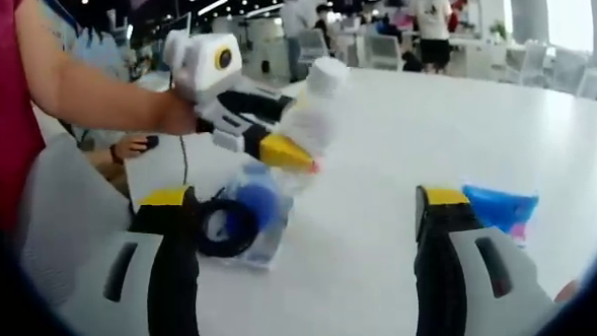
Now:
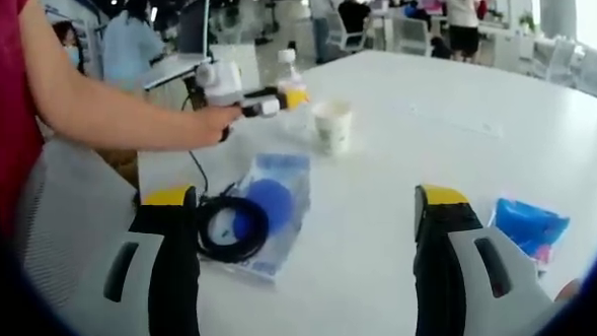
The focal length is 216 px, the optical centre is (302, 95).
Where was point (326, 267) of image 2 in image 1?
[316, 254]
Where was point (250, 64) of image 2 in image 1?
hidden
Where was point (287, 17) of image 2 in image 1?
[260, 37]
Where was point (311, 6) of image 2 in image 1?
[284, 25]
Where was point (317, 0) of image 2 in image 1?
[290, 19]
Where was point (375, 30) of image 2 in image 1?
[347, 48]
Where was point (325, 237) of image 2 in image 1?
[312, 229]
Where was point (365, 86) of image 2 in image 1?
[338, 100]
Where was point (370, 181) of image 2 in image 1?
[347, 180]
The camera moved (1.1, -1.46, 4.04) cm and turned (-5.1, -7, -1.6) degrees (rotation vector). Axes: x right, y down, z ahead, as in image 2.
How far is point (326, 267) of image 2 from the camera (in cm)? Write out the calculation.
Same point in image 1: (316, 254)
Lens distortion: too large to triangulate
Depth by eye ≈ 17.9 cm
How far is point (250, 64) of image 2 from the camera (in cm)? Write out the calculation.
Same point in image 1: hidden, so can't triangulate
Depth by eye ≈ 213.3 cm
